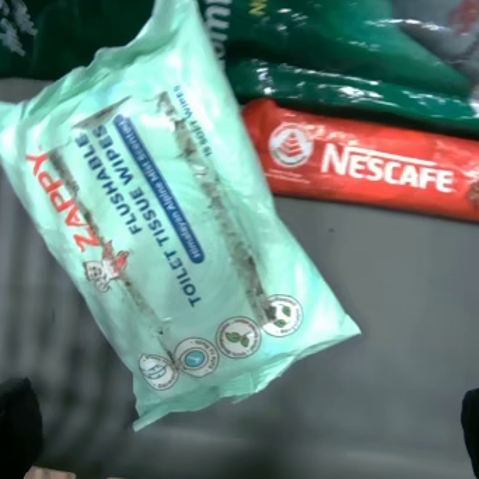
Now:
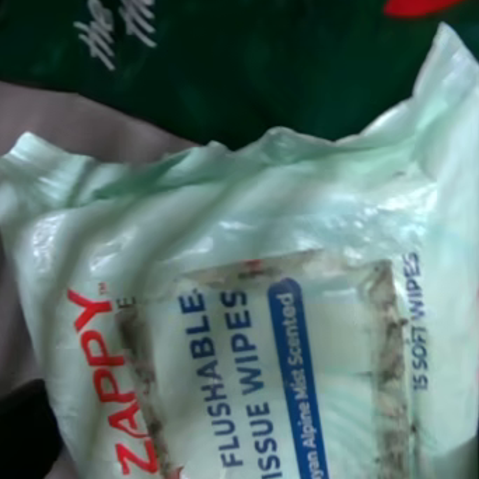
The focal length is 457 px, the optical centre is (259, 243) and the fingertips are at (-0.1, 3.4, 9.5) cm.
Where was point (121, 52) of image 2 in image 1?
[24, 42]
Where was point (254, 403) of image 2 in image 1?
[133, 189]
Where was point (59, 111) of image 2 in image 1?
[7, 88]
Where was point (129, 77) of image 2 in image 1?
[34, 56]
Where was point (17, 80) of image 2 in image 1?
out of view
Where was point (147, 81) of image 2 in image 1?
[43, 55]
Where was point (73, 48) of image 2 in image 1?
[2, 50]
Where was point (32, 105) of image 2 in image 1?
out of view
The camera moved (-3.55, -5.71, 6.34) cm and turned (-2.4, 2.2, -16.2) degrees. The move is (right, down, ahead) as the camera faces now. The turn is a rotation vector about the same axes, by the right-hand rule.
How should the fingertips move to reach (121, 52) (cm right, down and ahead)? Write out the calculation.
Match in image 1: (24, 42)
Lens distortion: small
With the camera's turn undone = (24, 42) rotated by (2.4, -2.2, 16.2) degrees = (67, -48)
Parallax in y = -48 - 52 = -100 px
Pixels from centre = -48 - 243 = -291 px
Depth = (focal length * move down - pixels from centre * move ahead) / parallax = (457 * (-5.71) - (-291) * 6.34) / (-100) = (-2609.47 - (-1844.94)) / (-100) = -764.53 / (-100) = 7.6 cm
Right of the camera = (x - centre x) * depth / focal length = (121 - 259) * 7.6 / 457 = -2.3 cm
Down from the camera = (y - centre y) * depth / focal length = (52 - 243) * 7.6 / 457 = -3.2 cm
Offset = (right, down, depth) - fingertips = (-2.3, -3.2, 7.6) - (-0.1, 3.4, 9.5) = (-2.2, -6.6, -1.9) cm
Is that point where the fingertips would close? no
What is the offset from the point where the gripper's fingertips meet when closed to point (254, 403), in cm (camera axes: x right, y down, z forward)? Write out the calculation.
Match in image 1: (133, 189)
Lens distortion: small
With the camera's turn undone = (133, 189) rotated by (2.4, -2.2, 16.2) degrees = (136, 133)
Parallax in y = 133 - 403 = -270 px
Pixels from centre = 133 - 243 = -110 px
Depth = (focal length * move down - pixels from centre * move ahead) / parallax = (457 * (-5.71) - (-110) * 6.34) / (-270) = (-2609.47 - (-697.4)) / (-270) = -1912.07 / (-270) = 7.1 cm
Right of the camera = (x - centre x) * depth / focal length = (254 - 259) * 7.1 / 457 = -0.1 cm
Down from the camera = (y - centre y) * depth / focal length = (403 - 243) * 7.1 / 457 = 2.5 cm
Offset = (right, down, depth) - fingertips = (-0.1, 2.5, 7.1) - (-0.1, 3.4, 9.5) = (0.0, -0.9, -2.4) cm
Is that point where the fingertips would close? no
